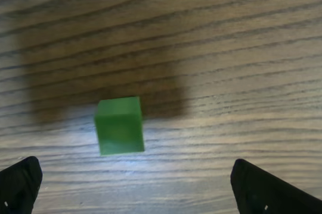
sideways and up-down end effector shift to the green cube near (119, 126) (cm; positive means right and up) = [-1.0, 1.4]
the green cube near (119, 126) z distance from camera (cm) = 10.9
